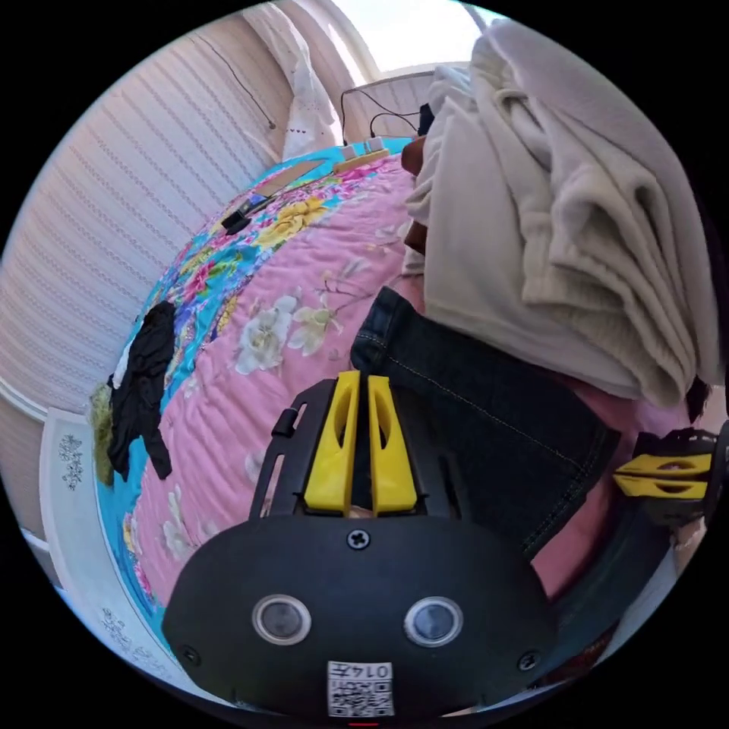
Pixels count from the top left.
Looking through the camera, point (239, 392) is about 11.7 inches away.
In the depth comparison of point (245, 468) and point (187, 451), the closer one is point (245, 468).
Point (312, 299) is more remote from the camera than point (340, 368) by 2.3 inches.
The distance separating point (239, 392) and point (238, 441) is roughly 3.0 inches.
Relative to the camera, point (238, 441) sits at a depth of 10.7 inches.
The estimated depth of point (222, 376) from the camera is 12.6 inches.
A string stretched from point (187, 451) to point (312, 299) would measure 14.1 inches.
